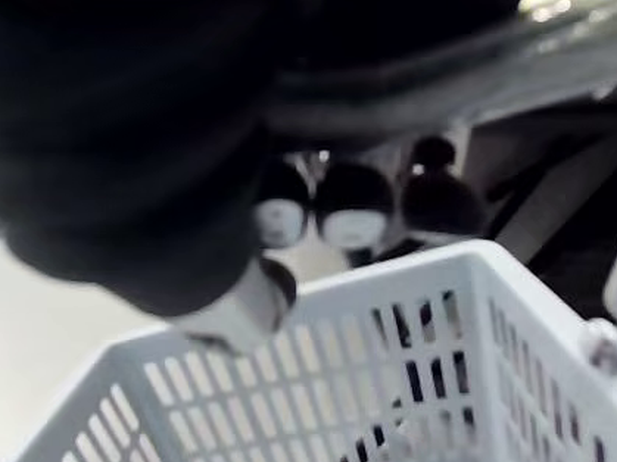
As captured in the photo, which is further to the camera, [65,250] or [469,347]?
[469,347]

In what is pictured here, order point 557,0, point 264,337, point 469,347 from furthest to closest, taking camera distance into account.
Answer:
point 469,347 → point 264,337 → point 557,0

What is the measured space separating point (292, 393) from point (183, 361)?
89 mm

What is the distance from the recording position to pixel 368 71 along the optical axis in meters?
0.071

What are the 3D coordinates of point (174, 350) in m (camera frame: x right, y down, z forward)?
(-0.101, 0.091, 0.327)

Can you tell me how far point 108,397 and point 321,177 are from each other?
0.988 feet

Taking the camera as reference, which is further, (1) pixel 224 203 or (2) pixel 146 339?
(2) pixel 146 339

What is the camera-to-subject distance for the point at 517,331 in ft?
0.753

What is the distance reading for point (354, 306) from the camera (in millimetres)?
312

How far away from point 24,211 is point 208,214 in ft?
0.084

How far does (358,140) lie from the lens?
7.5 cm

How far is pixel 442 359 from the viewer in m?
0.322

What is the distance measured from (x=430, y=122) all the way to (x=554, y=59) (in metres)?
0.020

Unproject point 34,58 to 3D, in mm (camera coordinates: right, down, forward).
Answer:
(-31, -19, 48)

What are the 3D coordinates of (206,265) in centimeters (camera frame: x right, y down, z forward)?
(-1.7, 0.6, 7.4)

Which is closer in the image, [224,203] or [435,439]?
[224,203]

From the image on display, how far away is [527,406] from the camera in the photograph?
0.798 feet

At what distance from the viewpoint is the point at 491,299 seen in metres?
0.256

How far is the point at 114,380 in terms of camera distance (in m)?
0.314

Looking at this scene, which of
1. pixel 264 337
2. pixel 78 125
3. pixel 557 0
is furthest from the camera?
pixel 264 337

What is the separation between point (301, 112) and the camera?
2.81 inches

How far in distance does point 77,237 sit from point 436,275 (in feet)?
0.886
